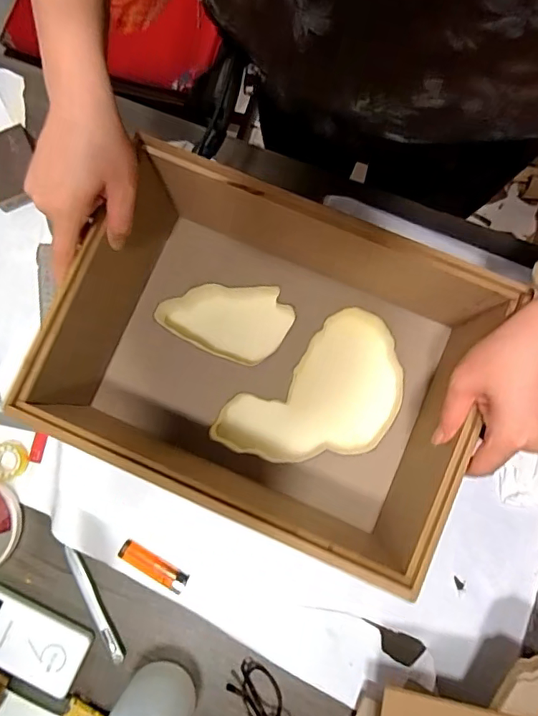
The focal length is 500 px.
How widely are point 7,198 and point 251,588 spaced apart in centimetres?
56.0

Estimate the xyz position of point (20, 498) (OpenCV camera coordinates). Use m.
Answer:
(-0.287, 0.162, 0.570)

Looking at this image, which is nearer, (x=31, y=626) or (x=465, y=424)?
(x=465, y=424)

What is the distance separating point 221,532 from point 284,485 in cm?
12.1

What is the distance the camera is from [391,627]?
0.549 meters

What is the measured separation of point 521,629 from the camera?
53.3cm

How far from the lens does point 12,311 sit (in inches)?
23.83

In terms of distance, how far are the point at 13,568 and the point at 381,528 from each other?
41.0 cm

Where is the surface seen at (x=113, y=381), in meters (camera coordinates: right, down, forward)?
(-0.164, 0.024, 0.521)

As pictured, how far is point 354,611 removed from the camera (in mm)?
555

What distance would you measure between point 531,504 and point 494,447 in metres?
0.275

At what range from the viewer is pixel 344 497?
0.503 metres

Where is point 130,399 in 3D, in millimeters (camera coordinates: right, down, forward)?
(-147, 44, 524)

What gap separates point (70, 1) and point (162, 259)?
24.8 cm

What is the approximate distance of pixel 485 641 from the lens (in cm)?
53.6

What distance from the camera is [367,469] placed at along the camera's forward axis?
0.508m

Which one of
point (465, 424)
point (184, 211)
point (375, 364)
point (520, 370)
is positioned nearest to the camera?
point (520, 370)

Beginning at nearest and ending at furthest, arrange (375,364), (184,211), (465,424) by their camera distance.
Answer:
(465,424) < (184,211) < (375,364)

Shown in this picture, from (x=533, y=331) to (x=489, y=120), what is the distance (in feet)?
0.462

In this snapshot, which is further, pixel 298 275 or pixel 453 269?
pixel 298 275

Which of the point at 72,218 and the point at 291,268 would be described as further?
the point at 291,268

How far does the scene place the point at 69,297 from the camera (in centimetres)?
38.9

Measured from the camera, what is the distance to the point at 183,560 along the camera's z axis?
565mm
